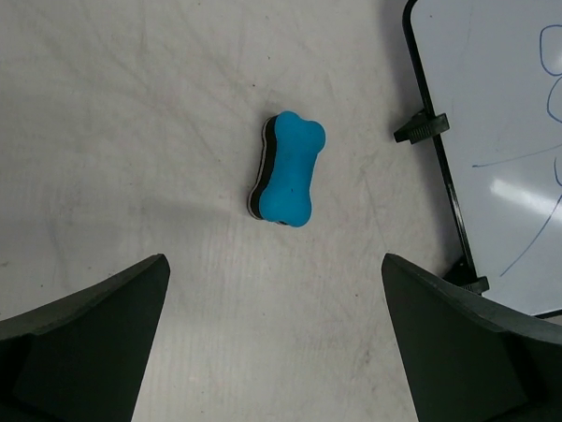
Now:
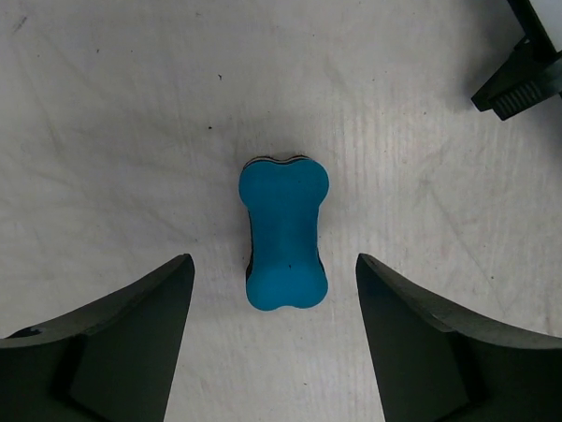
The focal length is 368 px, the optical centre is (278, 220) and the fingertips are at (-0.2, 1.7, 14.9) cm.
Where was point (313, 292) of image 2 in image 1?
[301, 216]
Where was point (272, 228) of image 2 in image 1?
[290, 157]
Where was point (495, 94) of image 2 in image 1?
[411, 128]
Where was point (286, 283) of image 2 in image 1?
[288, 201]
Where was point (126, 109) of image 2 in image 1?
[204, 47]
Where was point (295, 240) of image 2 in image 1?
[299, 172]
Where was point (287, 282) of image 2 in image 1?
[289, 200]
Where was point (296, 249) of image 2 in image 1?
[299, 178]
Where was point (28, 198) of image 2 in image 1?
[97, 75]
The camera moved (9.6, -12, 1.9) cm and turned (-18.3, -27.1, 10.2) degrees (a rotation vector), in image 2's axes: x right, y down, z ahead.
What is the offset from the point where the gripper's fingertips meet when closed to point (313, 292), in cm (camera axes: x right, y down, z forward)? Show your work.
Match in image 1: (301, 216)
Lens distortion: small
Without the rotation = (301, 216) rotated by (18.3, 27.1, -10.2) degrees = (492, 57)
Shift in y = 57 - 292 = -235 px
Pixels from centre = 57 - 220 = -163 px
Depth = (focal length * move down - pixels from centre * move ahead) / shift = (368 * (-12) - (-163) * 1.9) / (-235) = (-4416 - (-309.7)) / (-235) = -4106.3 / (-235) = 17.5 cm
Right of the camera = (x - centre x) * depth / focal length = (313 - 278) * 17.5 / 368 = 1.7 cm
Down from the camera = (y - centre y) * depth / focal length = (292 - 220) * 17.5 / 368 = 3.4 cm
From the fingertips = (right, down, depth) - fingertips = (1.7, 3.4, 17.5) - (-0.2, 1.7, 14.9) = (1.9, 1.7, 2.6) cm
Would closing now pinch that exact spot? no
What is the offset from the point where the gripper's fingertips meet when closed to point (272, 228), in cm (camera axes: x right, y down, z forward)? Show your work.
Match in image 1: (290, 157)
Lens distortion: small
Without the rotation = (290, 157) rotated by (18.3, 27.1, -10.2) degrees = (469, -18)
Shift in y = -18 - 228 = -246 px
Pixels from centre = -18 - 220 = -238 px
Depth = (focal length * move down - pixels from centre * move ahead) / shift = (368 * (-12) - (-238) * 1.9) / (-246) = (-4416 - (-452.2)) / (-246) = -3963.8 / (-246) = 16.1 cm
Right of the camera = (x - centre x) * depth / focal length = (272 - 278) * 16.1 / 368 = -0.3 cm
Down from the camera = (y - centre y) * depth / focal length = (228 - 220) * 16.1 / 368 = 0.4 cm
From the fingertips = (right, down, depth) - fingertips = (-0.3, 0.4, 16.1) - (-0.2, 1.7, 14.9) = (-0.1, -1.3, 1.2) cm
Would closing now pinch that exact spot? no
